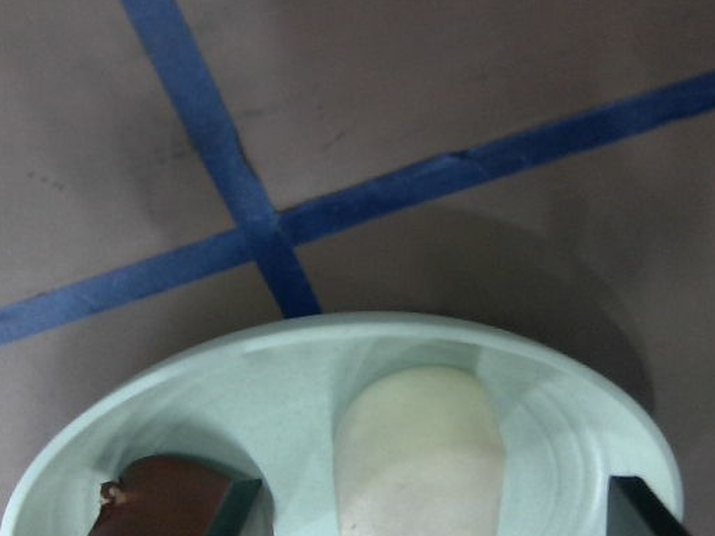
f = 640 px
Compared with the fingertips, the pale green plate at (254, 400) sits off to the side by 4.8 cm to the left.
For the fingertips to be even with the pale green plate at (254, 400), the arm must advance 1.9 cm.
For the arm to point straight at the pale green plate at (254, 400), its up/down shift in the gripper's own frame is 2.0 cm up.
